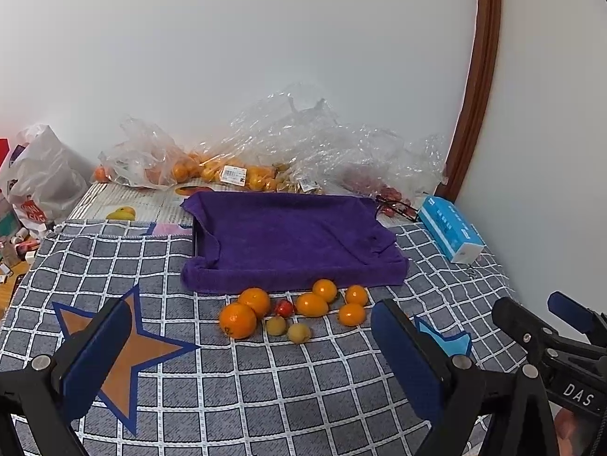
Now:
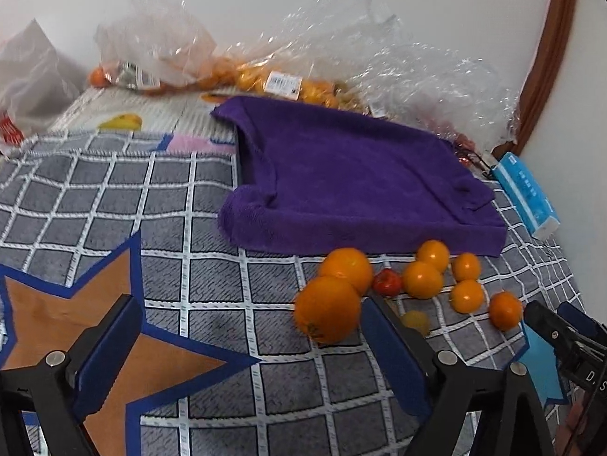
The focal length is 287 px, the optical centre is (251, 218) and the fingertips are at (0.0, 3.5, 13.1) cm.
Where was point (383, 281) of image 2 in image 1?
[279, 307]
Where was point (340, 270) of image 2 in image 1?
[247, 300]
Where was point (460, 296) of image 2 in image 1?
[343, 315]
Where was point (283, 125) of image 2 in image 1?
[228, 211]
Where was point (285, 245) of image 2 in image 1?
[219, 288]
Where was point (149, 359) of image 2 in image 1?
[143, 345]
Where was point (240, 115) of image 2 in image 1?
[197, 208]
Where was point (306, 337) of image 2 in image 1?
[228, 337]
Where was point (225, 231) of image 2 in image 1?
[184, 283]
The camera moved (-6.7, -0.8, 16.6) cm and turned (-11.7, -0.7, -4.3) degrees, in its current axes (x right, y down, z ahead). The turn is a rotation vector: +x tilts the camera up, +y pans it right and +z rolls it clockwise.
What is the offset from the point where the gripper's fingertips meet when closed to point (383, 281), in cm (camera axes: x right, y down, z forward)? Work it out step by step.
Match in image 1: (279, 307)
Lens distortion: too large to triangulate
Depth ≈ 19.9 cm
Right of the camera ≈ 10.0 cm
Down from the camera ≈ 4.8 cm
From the fingertips = (right, down, depth) - fingertips = (10.0, 4.8, 19.9) - (0.0, 3.5, 13.1) = (10.0, 1.3, 6.8) cm
Between the fingers? no
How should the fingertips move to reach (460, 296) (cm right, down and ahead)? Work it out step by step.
Match in image 1: (343, 315)
Lens distortion: too large to triangulate
Depth ≈ 19.7 cm
Right of the camera ≈ 18.3 cm
Down from the camera ≈ 6.9 cm
From the fingertips = (right, down, depth) - fingertips = (18.3, 6.9, 19.7) - (0.0, 3.5, 13.1) = (18.3, 3.4, 6.6) cm
Between the fingers? no
